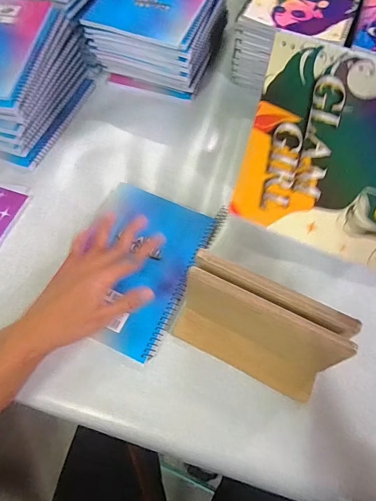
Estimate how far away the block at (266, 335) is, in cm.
35.4
